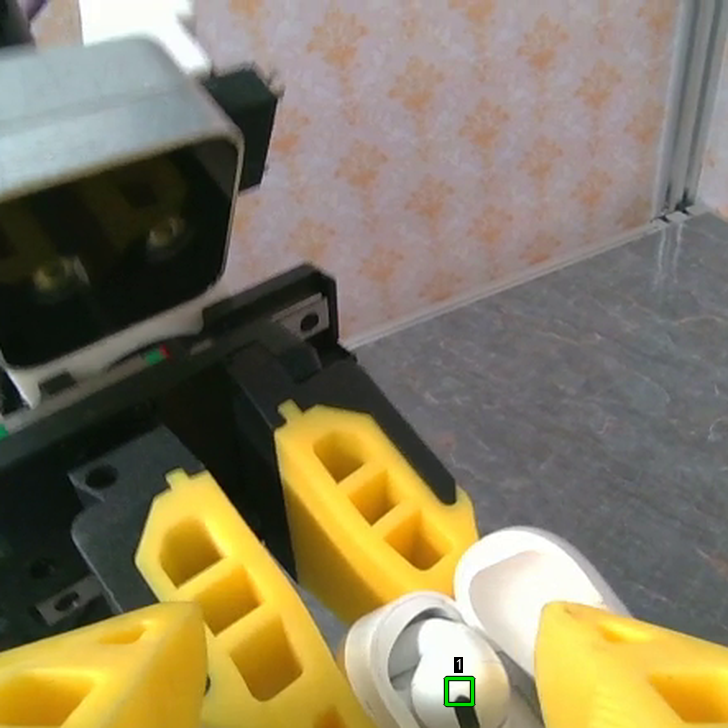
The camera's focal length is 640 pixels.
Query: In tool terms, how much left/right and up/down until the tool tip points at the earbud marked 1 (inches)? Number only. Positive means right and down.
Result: +0.5, +0.3
